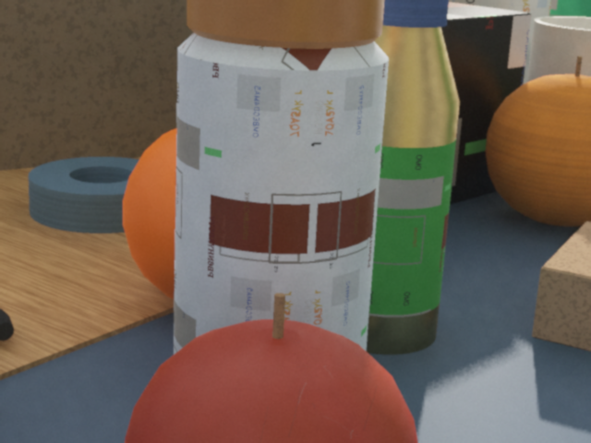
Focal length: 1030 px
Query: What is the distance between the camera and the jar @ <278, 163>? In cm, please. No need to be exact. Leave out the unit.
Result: 27
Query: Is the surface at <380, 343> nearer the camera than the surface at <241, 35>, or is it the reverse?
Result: surface at <241, 35>
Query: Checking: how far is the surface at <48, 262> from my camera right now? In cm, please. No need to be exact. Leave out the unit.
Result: 44
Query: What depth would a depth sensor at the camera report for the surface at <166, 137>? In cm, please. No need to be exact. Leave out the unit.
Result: 39
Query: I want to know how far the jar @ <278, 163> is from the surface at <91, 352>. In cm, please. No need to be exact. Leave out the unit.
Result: 13
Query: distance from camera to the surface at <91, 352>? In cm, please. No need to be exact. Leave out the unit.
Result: 37
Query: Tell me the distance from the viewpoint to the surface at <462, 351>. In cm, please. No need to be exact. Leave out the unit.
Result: 38
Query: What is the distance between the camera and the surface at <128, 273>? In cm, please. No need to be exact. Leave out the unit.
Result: 44
